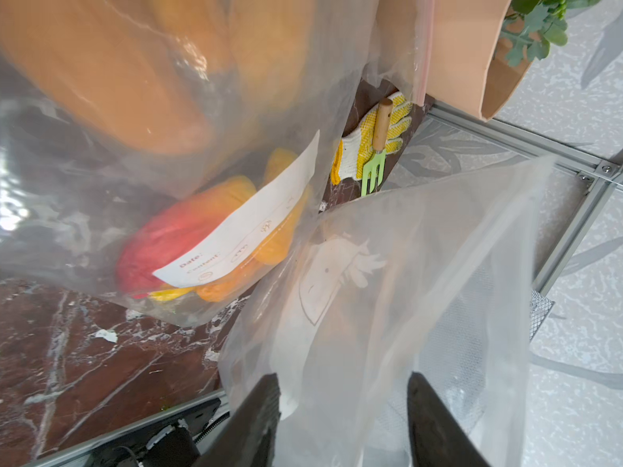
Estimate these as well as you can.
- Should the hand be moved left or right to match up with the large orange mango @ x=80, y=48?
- Left!
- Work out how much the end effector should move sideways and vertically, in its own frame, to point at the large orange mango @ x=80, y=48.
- Left by 11.9 centimetres, up by 10.5 centimetres
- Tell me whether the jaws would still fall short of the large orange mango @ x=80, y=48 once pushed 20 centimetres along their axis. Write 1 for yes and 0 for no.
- 0
